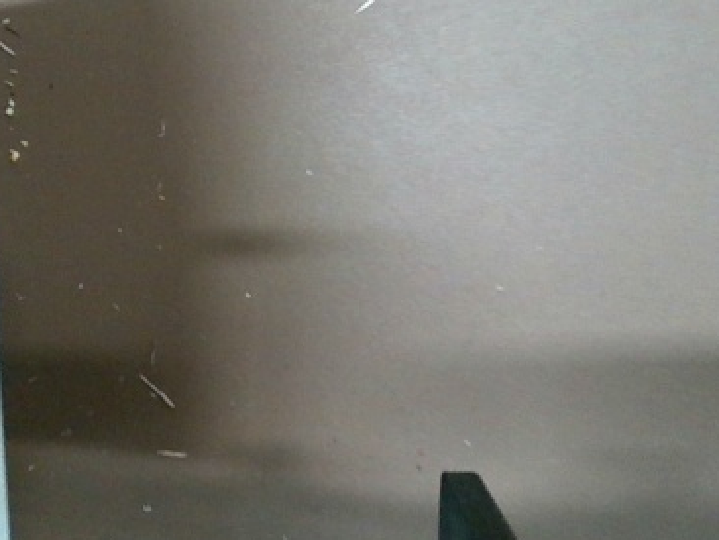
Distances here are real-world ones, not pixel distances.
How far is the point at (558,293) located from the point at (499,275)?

About 0.017 m

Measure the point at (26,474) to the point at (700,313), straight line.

About 0.242 m

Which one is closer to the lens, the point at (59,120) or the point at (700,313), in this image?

The point at (700,313)

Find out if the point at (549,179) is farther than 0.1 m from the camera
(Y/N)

Y

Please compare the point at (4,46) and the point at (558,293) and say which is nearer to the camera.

The point at (558,293)

